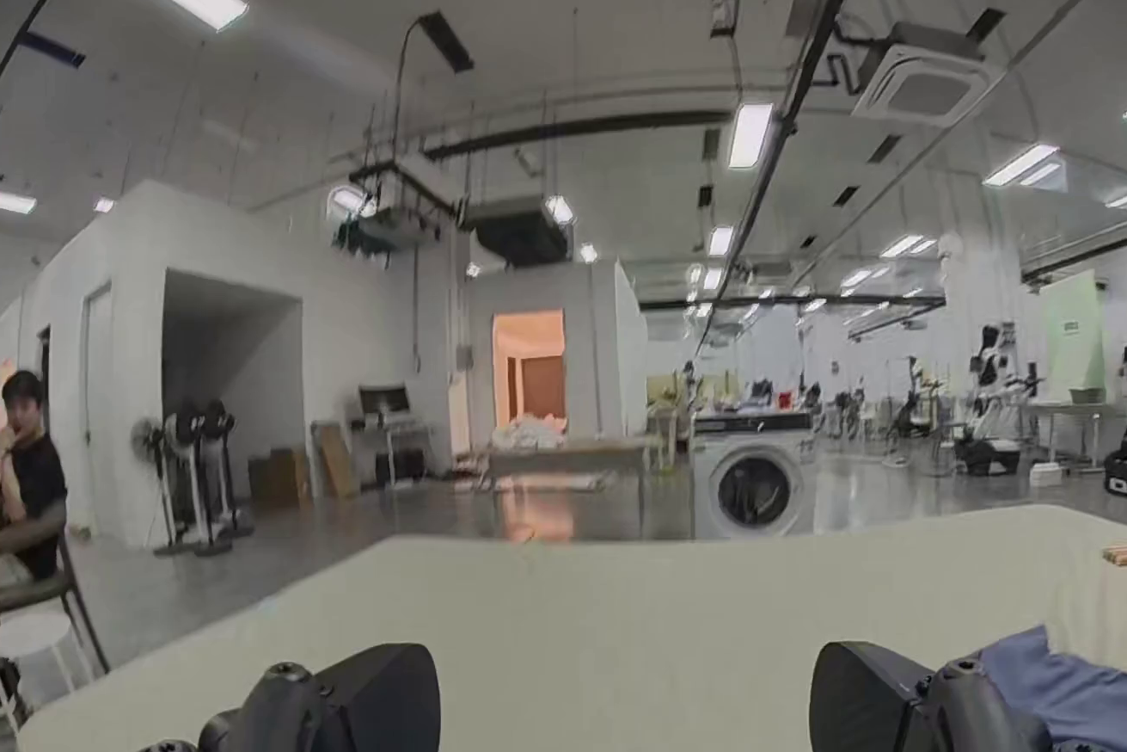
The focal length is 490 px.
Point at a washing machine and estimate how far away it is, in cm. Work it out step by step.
Pixel: (750, 461)
Endpoints: (692, 475), (815, 474)
Size in the image = √((815 - 692)² + (475 - 474)²) = 123 px
Actual size ≈ 60.8 cm
Distance = focal length · actual size / size in the image = 490 · 60.8 / 123 = 242.2 cm
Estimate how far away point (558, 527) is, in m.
3.753
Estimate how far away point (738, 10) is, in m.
4.188
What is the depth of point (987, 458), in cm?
410.2
